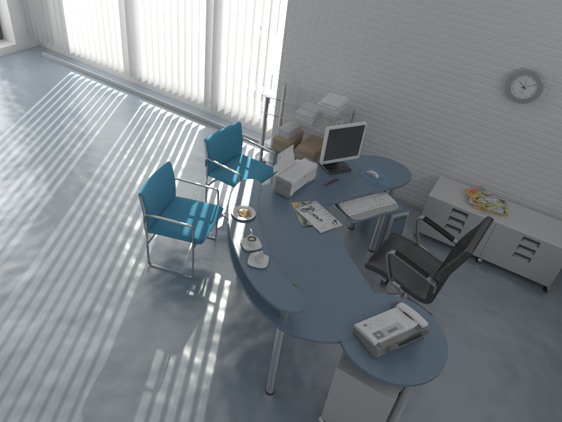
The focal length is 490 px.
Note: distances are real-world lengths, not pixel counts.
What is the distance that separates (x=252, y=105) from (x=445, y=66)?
90.8 inches

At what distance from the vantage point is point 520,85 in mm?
3974

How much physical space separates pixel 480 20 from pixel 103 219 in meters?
3.61

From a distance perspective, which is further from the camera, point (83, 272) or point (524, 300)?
point (524, 300)

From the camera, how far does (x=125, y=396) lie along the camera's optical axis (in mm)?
3061

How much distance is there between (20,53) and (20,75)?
768mm

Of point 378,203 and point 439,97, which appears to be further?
point 439,97

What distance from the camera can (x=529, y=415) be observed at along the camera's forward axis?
3295mm

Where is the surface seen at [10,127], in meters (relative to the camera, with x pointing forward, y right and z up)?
(5.37, -2.98, 0.92)

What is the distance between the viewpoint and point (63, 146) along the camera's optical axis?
17.0 ft

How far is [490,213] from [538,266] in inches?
23.5

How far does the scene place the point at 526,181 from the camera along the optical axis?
14.3 feet

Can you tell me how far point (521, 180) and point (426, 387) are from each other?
2146 millimetres

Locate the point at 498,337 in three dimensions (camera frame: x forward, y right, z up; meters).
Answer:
(3.80, 1.70, -0.99)

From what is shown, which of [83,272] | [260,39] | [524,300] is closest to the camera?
[83,272]

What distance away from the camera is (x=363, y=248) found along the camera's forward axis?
4.46 metres

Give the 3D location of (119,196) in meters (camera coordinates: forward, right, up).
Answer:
(4.63, -1.54, 0.13)

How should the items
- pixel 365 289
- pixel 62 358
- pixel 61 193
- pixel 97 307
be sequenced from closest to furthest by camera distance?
pixel 365 289, pixel 62 358, pixel 97 307, pixel 61 193

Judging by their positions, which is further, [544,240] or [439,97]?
[439,97]

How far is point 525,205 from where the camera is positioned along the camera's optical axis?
448 cm

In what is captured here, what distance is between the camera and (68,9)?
642 cm

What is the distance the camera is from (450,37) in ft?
13.5

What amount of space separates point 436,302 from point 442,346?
138 cm
